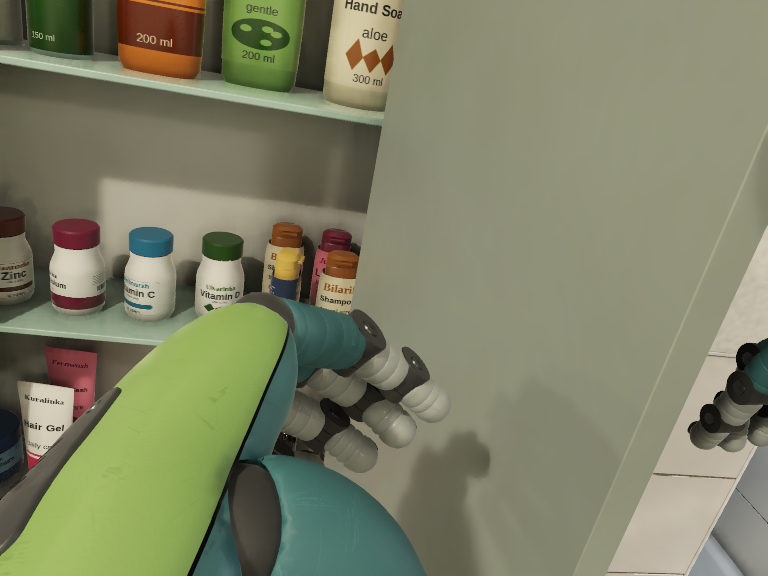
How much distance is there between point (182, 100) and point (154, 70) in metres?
0.094

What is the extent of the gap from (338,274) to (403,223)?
168mm

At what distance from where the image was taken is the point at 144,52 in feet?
1.476

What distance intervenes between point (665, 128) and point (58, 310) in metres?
0.522

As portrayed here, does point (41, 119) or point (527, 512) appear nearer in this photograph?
point (527, 512)

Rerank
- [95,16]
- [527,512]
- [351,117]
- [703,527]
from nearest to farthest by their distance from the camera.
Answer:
[527,512]
[351,117]
[95,16]
[703,527]

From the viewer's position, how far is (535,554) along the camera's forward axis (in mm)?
228

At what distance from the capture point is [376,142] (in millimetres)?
587

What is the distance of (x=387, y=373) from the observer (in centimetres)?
18.8

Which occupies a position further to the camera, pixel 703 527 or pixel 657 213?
pixel 703 527

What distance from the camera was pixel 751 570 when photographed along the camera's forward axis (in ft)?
5.761

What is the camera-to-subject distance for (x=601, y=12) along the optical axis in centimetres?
20.5

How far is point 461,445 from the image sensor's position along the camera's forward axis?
0.291m

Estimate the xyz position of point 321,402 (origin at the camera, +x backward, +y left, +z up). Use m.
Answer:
(-0.210, 0.022, -0.041)

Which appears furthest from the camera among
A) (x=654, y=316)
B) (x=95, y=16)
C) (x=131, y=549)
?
(x=95, y=16)

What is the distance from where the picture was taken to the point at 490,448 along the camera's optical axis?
0.264m

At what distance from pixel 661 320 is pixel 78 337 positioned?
484 mm

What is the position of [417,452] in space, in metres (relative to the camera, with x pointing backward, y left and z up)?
(-0.344, -0.020, -0.097)

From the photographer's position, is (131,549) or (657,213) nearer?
(131,549)

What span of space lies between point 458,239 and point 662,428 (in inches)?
5.83

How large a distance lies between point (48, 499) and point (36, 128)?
22.35 inches

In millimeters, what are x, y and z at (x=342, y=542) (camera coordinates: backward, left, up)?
(-95, 7, -41)

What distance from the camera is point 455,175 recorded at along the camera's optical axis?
0.312 metres
